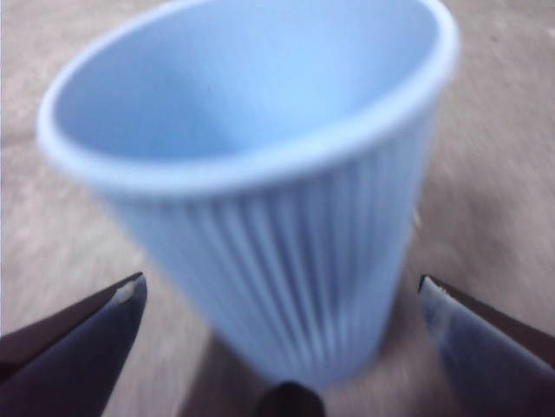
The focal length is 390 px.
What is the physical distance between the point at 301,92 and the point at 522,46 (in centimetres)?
23.3

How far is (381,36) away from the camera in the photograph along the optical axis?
0.094 meters

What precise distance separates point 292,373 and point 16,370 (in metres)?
0.072

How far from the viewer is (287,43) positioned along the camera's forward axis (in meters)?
0.111

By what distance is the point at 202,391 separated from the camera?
14.2 cm

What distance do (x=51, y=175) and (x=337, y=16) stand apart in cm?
23.2

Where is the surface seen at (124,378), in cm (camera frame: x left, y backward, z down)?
(6.1, -15.0, 6.5)

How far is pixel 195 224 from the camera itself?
0.060 meters

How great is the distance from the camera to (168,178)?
0.179ft

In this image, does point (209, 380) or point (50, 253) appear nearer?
point (209, 380)

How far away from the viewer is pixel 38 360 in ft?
0.262

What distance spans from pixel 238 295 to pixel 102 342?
0.049m

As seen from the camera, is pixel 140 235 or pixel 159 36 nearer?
pixel 140 235

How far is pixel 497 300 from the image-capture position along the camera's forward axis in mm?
146

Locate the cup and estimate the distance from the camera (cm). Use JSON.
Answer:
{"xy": [260, 174], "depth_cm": 5.2}

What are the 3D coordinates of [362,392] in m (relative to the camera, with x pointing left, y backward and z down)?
(-0.026, -0.132, 0.062)

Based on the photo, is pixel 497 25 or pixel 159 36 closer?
pixel 159 36

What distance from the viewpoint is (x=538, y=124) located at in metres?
0.211
